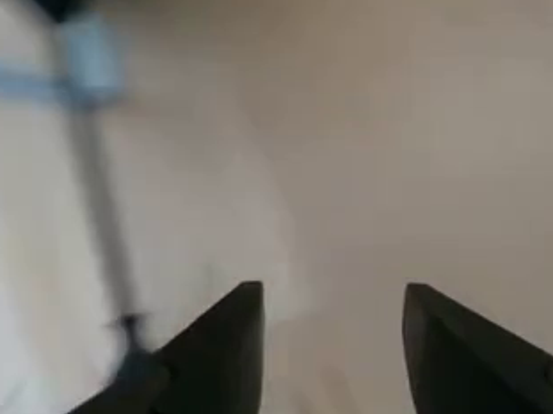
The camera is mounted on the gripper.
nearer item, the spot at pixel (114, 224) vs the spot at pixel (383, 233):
The spot at pixel (383, 233)
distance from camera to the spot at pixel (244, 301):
9 cm
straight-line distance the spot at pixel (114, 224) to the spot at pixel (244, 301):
13 cm
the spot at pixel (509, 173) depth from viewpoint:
16 cm
